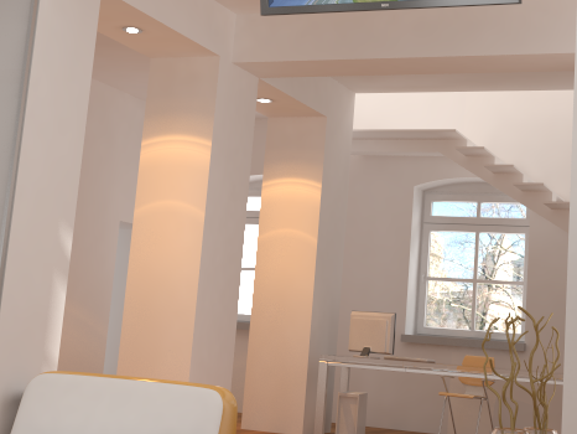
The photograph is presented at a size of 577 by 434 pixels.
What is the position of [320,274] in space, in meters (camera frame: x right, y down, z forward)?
(0.30, 0.54, 10.51)

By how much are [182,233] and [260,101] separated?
2028mm

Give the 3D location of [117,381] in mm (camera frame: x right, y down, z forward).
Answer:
(-707, 674, 4621)

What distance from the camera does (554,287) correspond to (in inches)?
448

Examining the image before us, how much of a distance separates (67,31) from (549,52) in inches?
132

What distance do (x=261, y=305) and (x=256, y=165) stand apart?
2792mm

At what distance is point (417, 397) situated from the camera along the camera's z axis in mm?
11814

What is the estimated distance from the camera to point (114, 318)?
13071mm

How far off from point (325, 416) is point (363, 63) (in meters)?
3.26

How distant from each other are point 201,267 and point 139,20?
1.93m

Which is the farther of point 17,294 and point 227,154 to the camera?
point 227,154

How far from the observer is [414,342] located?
39.1 ft

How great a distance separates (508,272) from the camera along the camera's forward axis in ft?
45.0

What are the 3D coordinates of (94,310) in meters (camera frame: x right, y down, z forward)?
(-2.05, 0.98, 11.78)

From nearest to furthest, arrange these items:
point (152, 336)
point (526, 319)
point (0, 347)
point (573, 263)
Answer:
point (573, 263)
point (0, 347)
point (152, 336)
point (526, 319)

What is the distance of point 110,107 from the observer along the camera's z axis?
39.1ft

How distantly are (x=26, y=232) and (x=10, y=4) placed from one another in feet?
4.33

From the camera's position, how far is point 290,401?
1033 cm

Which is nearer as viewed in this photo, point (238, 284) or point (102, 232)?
point (238, 284)

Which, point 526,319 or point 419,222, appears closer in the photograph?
point 526,319

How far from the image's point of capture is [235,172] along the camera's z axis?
29.1ft

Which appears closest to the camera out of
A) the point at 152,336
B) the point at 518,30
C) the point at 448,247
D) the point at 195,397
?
the point at 195,397

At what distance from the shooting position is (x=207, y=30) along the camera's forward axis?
8340 mm
